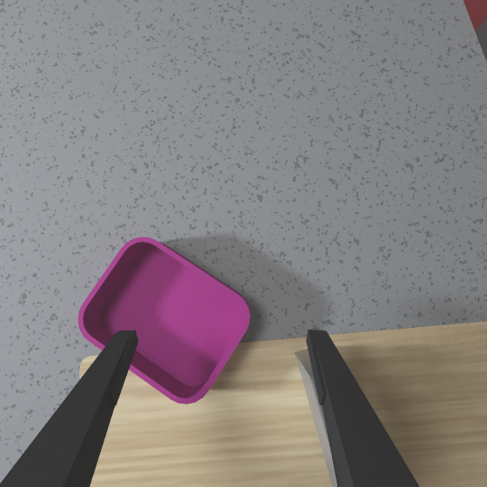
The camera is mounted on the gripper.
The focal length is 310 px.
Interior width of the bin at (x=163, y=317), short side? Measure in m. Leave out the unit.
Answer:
0.068
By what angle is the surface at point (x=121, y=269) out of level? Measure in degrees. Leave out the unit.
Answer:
89
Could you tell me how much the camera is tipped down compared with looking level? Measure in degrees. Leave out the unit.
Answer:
82
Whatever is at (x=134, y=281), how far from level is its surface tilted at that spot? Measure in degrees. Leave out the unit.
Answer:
0
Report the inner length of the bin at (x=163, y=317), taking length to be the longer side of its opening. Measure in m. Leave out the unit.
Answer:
0.089
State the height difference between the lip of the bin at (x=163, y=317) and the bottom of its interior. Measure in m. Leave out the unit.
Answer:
0.022
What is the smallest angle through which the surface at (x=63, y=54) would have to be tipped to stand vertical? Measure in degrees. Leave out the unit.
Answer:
90
